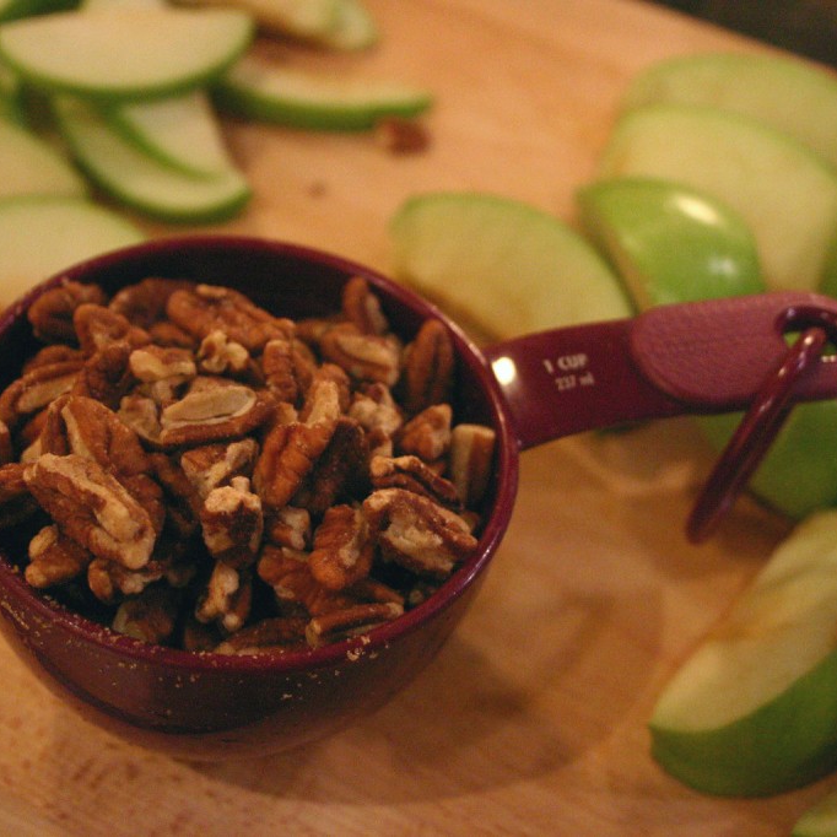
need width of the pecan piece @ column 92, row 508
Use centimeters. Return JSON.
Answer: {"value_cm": 1}
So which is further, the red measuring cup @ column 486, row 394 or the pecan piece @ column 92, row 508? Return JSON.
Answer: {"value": "red measuring cup"}
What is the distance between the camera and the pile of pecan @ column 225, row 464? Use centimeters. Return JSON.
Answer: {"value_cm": 23}
